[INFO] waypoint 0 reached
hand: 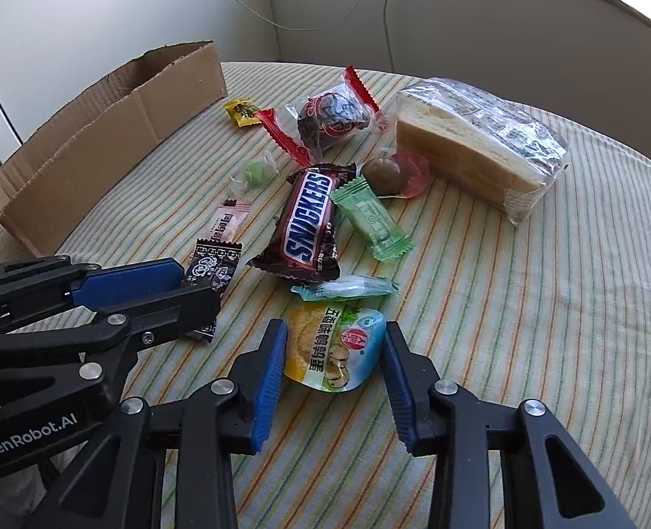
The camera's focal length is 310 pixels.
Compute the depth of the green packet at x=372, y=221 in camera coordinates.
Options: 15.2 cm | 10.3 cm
15.2 cm
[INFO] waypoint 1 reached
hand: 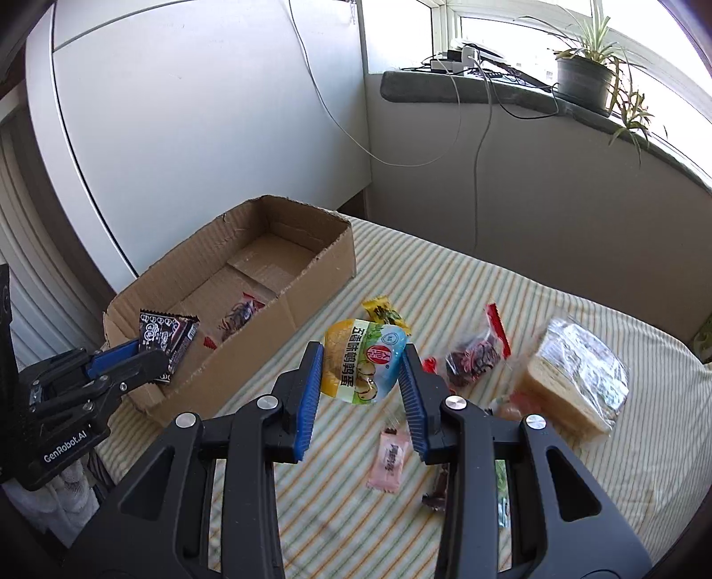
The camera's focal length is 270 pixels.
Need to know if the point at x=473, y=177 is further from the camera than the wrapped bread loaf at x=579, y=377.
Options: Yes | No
Yes
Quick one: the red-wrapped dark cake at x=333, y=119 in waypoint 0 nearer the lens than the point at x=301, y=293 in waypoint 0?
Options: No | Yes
No
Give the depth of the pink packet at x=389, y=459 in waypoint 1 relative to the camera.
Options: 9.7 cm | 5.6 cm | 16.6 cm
16.6 cm
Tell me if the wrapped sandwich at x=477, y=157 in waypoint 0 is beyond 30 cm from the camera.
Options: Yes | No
No
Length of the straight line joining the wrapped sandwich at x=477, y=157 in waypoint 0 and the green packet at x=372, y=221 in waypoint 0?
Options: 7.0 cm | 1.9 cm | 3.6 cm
7.0 cm
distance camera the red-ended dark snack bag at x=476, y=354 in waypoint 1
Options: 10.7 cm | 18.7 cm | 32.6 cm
18.7 cm
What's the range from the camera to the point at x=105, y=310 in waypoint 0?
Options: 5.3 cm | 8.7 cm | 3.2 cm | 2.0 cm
8.7 cm
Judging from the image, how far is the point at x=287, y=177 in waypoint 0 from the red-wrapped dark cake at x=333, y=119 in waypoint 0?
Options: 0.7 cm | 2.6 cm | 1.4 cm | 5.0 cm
5.0 cm
